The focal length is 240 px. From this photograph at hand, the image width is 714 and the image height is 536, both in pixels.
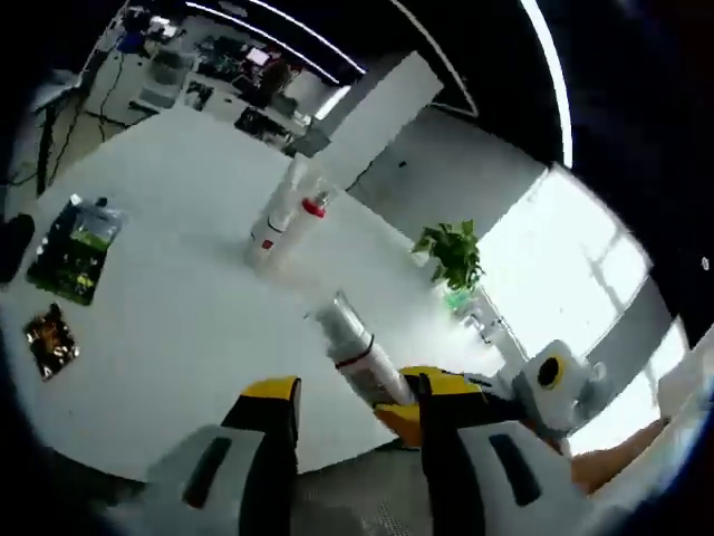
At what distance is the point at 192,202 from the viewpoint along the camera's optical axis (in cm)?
33.1

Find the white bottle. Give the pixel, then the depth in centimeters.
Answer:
(359, 355), 12.9 centimeters

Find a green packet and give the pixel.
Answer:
[76, 248]

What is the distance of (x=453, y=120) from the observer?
2923 millimetres

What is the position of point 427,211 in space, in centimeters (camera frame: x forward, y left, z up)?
(287.4, -85.5, 72.7)

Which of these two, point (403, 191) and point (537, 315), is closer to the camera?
point (537, 315)

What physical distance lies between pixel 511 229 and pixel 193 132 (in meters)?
2.719

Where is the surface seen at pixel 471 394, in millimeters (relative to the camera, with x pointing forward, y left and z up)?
(81, -46, -53)

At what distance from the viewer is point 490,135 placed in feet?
8.234

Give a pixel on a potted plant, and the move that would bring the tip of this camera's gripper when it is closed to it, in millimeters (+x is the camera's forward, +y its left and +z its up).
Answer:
(452,259), offset (930, -433, 92)

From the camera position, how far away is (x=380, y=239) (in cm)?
109.9

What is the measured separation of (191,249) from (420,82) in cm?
324.7

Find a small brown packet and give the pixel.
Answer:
[50,338]

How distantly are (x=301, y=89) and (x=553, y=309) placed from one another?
5.291 meters

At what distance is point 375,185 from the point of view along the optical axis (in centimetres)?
351.4

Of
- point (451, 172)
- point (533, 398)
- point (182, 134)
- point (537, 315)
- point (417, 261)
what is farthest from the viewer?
point (451, 172)

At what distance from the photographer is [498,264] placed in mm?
2171

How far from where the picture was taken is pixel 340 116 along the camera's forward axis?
244.4cm

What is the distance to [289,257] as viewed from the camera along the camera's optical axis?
45.0 cm

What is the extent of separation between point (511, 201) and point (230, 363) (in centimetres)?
286.1

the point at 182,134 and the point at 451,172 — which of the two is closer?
the point at 182,134
